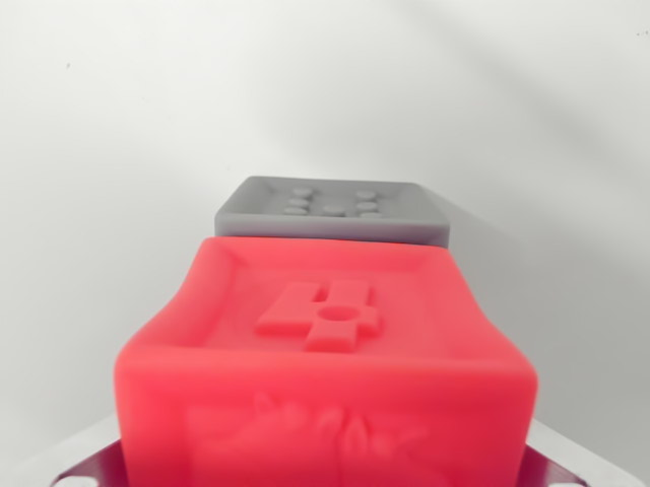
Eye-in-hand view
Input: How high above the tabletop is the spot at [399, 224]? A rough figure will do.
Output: It's 52 mm up.
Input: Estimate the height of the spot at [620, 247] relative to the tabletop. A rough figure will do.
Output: Its height is 0 mm.
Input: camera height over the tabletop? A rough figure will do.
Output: The camera is at 168 mm.
